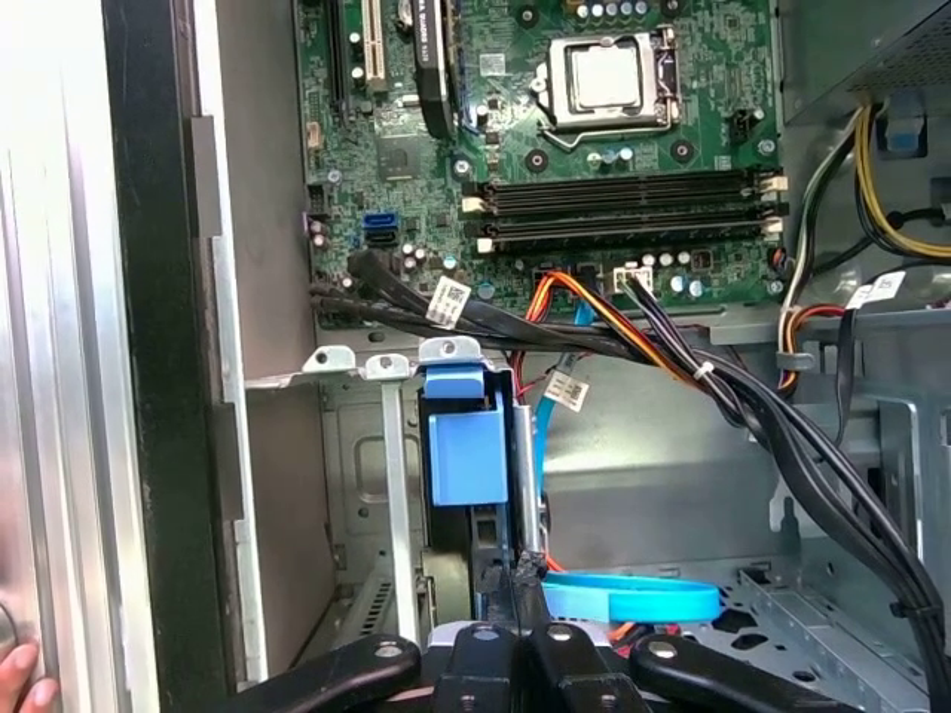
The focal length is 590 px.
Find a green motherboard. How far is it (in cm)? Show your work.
Location: (378, 162)
Edge pixels: (306, 155), (777, 155)
Size in pixels = 777 - 306 = 471 px
Physical size ~ 24.5 cm
Depth = focal length * physical size / size in pixels = 590 * 24.5 / 471 = 30.7 cm
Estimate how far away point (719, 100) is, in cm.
30.3
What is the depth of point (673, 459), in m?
0.327
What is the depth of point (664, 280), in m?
0.303
